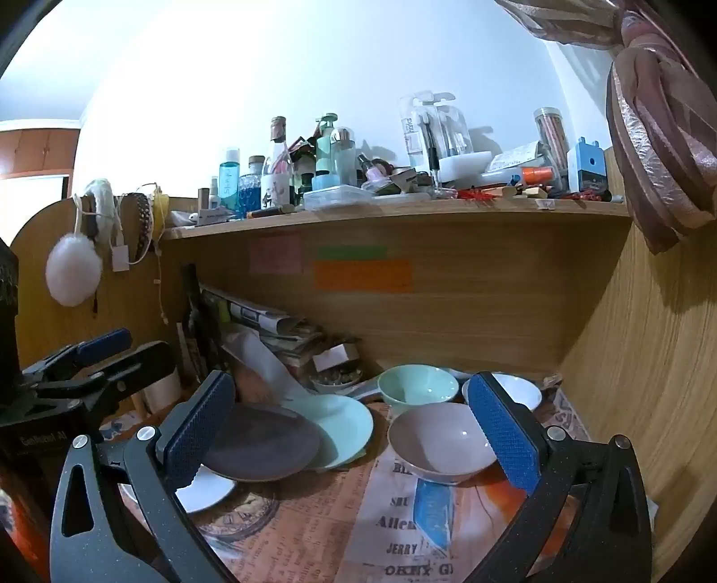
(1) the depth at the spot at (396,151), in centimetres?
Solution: Approximately 48.8 centimetres
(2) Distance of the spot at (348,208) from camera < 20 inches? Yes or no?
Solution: Yes
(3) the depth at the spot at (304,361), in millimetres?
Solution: Approximately 533 millimetres
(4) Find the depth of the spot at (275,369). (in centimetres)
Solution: Approximately 50.2 centimetres
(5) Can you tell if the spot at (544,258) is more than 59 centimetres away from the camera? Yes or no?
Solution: No
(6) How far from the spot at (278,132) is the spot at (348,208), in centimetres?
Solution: Approximately 20.3 centimetres
